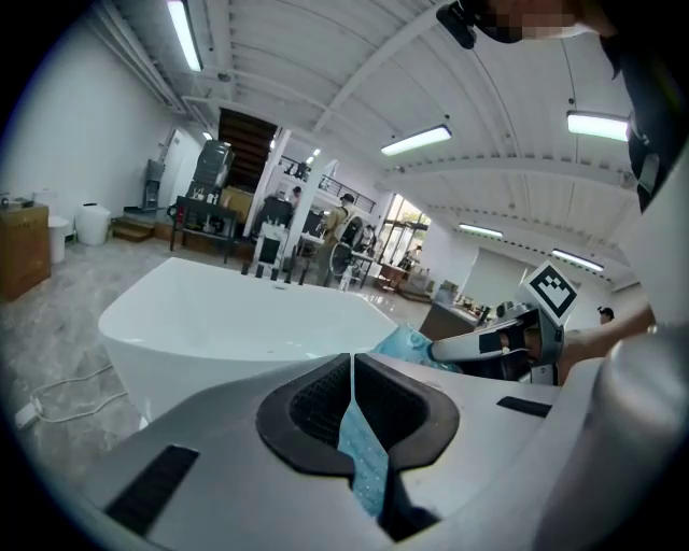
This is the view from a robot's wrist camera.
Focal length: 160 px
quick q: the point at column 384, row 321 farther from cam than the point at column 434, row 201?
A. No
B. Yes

A

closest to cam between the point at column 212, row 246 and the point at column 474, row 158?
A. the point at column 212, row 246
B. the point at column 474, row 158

B

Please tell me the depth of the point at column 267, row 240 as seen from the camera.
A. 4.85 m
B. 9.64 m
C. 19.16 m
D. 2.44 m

D

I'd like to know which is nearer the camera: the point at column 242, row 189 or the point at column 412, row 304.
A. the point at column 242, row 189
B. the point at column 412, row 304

A

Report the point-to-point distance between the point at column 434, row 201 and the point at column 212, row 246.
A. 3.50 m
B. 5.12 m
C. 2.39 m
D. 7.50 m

B

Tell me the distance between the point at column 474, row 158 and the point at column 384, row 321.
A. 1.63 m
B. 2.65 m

B

